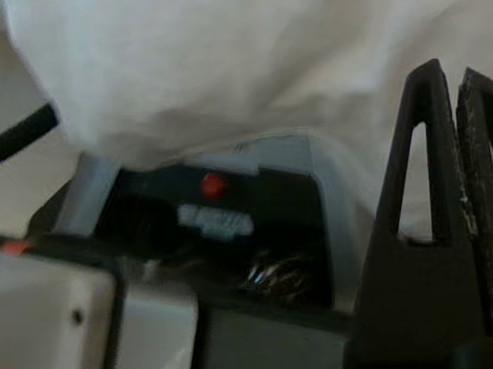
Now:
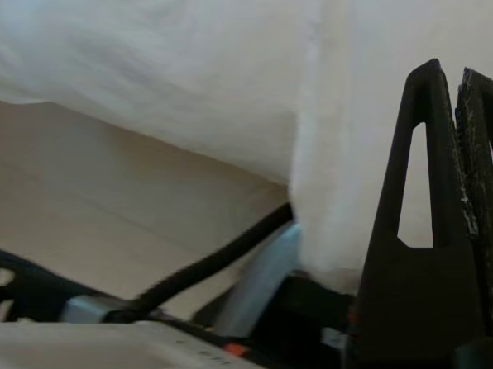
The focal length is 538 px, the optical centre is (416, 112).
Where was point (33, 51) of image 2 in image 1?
out of view
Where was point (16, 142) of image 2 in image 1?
out of view
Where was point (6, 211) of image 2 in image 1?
out of view
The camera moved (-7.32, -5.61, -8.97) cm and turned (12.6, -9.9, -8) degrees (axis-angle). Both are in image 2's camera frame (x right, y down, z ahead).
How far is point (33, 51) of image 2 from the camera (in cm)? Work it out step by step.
Match in image 1: out of view, so can't triangulate
Estimated depth ≈ 63.3 cm
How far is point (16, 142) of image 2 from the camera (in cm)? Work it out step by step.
Match in image 1: out of view, so can't triangulate
Estimated depth ≈ 146.9 cm
